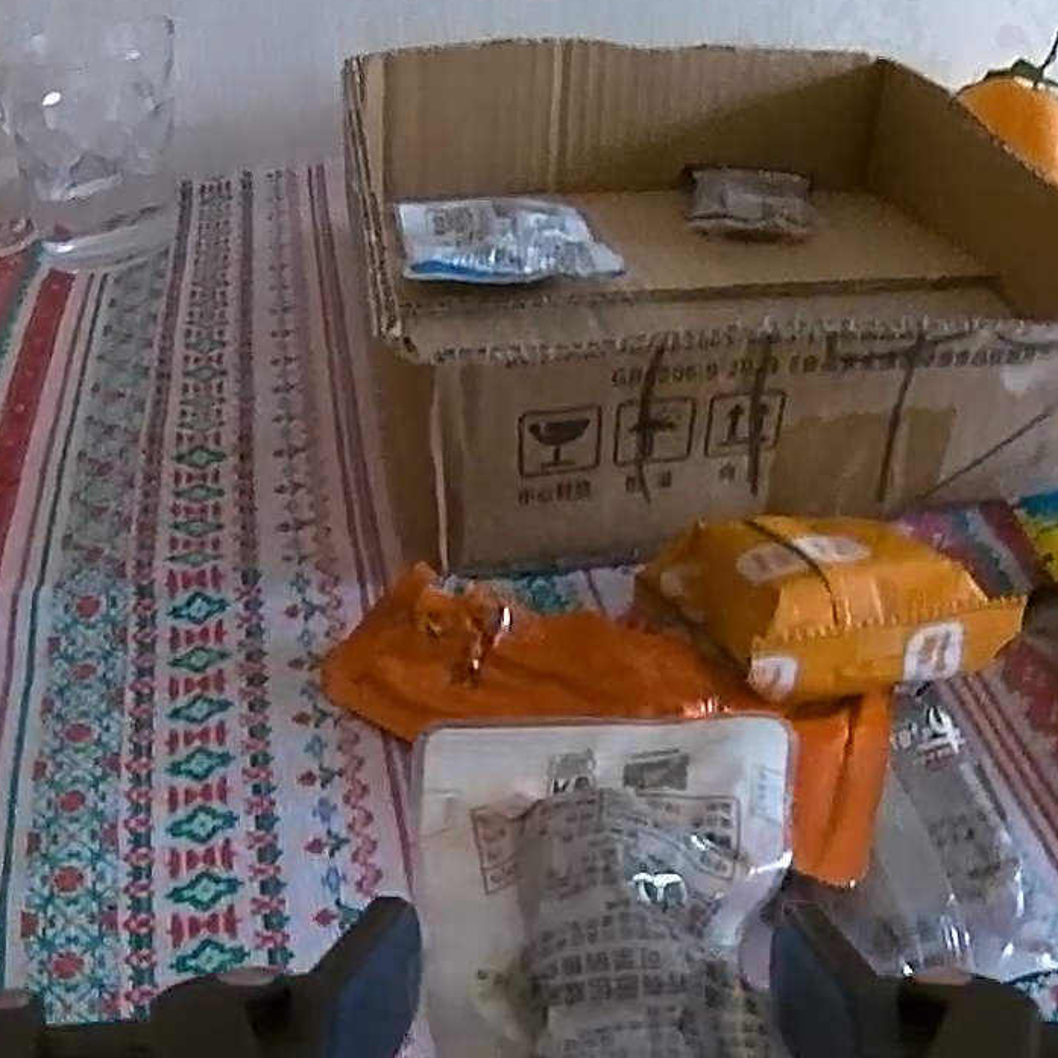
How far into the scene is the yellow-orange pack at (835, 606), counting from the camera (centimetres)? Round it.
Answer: Its depth is about 24 centimetres.
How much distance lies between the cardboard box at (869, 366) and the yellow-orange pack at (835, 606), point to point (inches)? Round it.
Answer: I'd say 3 inches.
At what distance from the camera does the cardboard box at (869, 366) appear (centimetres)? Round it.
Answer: 28 centimetres, roughly.
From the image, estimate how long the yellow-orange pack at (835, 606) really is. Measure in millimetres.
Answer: 83 millimetres, roughly.
